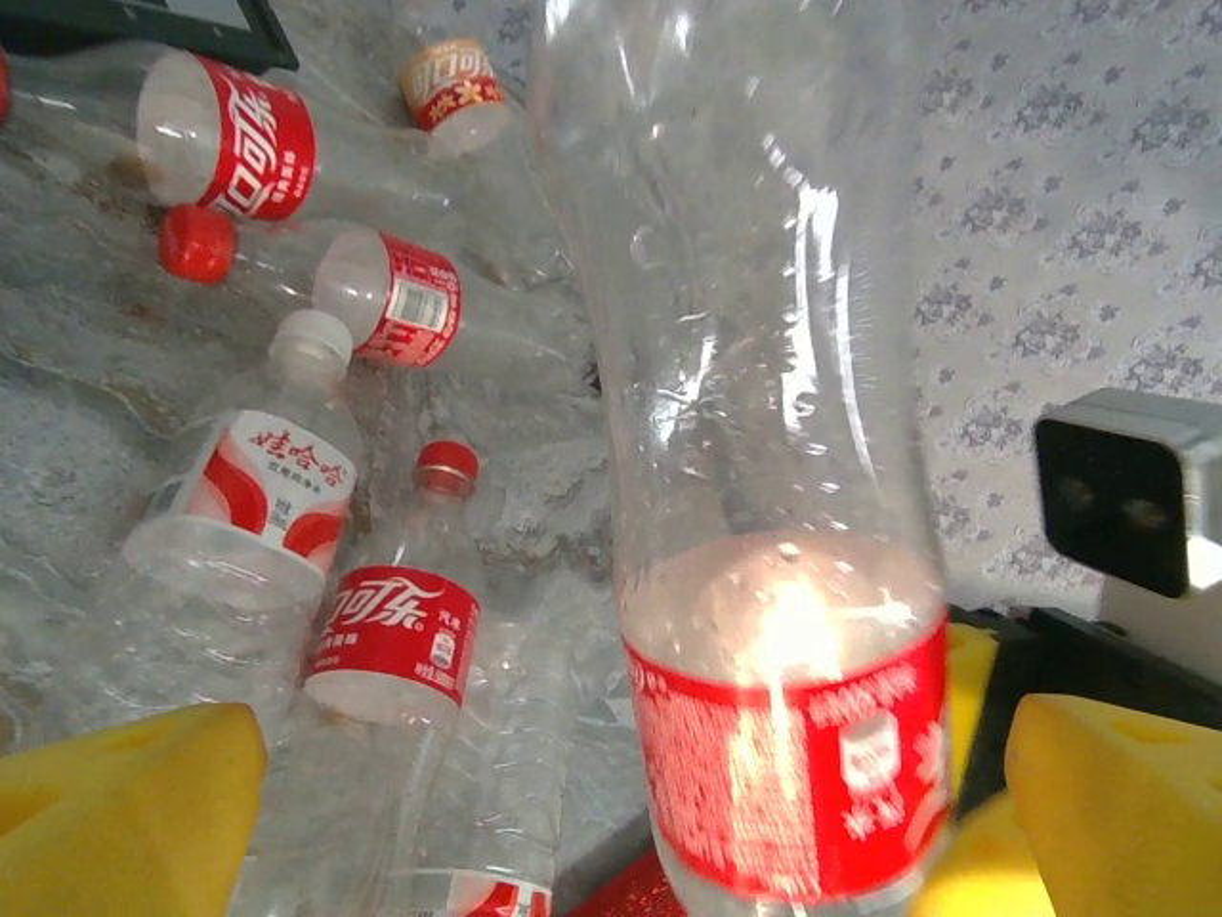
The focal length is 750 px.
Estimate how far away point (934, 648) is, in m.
0.128
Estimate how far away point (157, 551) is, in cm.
24.5
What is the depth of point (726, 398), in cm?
11.6
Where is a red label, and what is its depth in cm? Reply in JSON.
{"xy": [804, 793], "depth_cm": 12.3}
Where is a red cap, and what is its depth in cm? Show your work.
Pixel: (197, 247)
Opposite edges: (188, 279), (205, 209)
Size in pixels = sqrt((205 - 188)^2 + (279 - 209)^2) = 72 px
Actual size: about 2.9 cm
Depth = focal length * actual size / size in pixels = 750 * 2.9 / 72 = 30.2 cm
